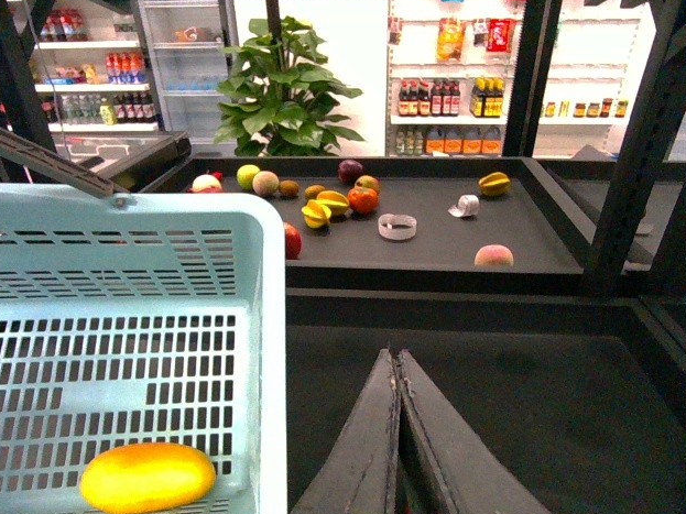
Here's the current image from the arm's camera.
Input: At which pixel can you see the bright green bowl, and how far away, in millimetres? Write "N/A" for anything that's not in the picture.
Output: N/A
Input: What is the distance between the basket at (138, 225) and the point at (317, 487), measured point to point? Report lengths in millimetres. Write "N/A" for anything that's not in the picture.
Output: 351 mm
